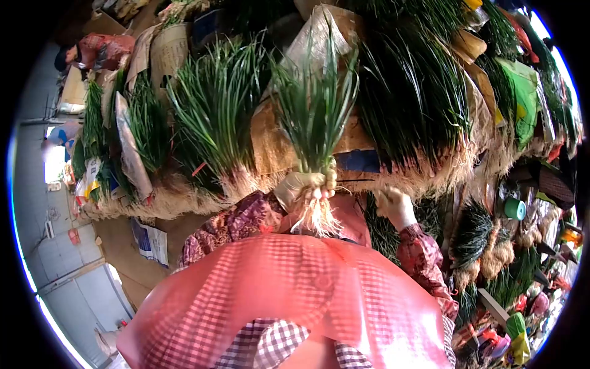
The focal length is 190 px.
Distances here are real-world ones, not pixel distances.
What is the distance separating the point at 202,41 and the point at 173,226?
66.40 inches

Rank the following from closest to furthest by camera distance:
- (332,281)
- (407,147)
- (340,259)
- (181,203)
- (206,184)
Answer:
1. (332,281)
2. (340,259)
3. (407,147)
4. (206,184)
5. (181,203)

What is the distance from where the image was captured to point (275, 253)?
0.760 feet

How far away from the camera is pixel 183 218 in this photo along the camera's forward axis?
4.842ft

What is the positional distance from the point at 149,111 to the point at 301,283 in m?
0.911

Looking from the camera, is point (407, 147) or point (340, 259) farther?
point (407, 147)

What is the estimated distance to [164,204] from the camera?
734 mm

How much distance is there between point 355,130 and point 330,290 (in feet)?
1.468

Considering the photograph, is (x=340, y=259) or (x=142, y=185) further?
(x=142, y=185)

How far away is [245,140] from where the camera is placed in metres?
0.485

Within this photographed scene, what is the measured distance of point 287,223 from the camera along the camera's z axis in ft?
1.293

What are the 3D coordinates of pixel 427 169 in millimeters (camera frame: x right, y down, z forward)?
(366, -41, 460)

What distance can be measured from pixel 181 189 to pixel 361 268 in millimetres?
808

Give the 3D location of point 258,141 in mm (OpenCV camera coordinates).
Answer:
(-119, -116, 505)

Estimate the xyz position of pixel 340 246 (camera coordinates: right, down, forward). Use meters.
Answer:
(0.058, 0.094, 0.268)

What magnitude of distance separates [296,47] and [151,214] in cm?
115.7

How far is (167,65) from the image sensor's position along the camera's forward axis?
0.541 metres

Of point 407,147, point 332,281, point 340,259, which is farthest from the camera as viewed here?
point 407,147

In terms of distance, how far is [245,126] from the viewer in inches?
18.42

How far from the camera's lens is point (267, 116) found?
0.491 metres

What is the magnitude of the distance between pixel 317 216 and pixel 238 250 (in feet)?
0.518

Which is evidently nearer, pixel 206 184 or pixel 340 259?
pixel 340 259

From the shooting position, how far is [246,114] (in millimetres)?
459
